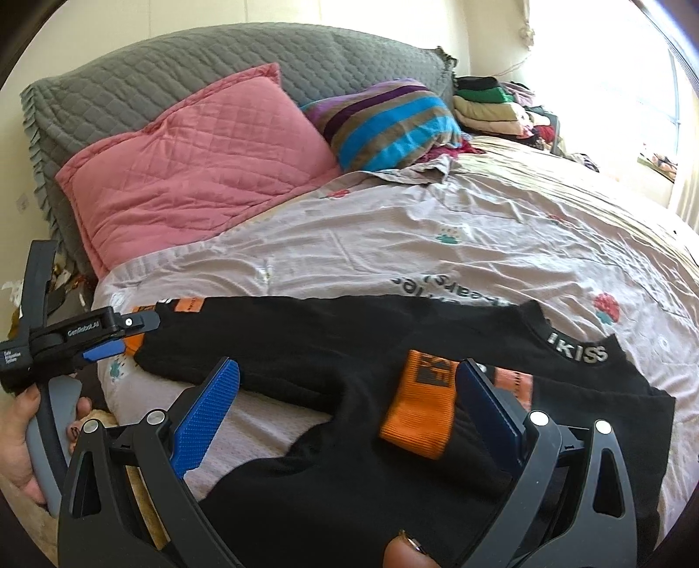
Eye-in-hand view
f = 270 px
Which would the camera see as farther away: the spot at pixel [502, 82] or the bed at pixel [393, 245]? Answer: the spot at pixel [502, 82]
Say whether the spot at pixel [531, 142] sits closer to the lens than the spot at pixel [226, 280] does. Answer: no
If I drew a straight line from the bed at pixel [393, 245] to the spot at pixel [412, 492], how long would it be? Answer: approximately 333 mm
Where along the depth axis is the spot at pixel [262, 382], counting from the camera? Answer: approximately 212 mm
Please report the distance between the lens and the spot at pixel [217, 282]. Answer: approximately 362 mm
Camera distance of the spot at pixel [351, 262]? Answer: approximately 381 mm
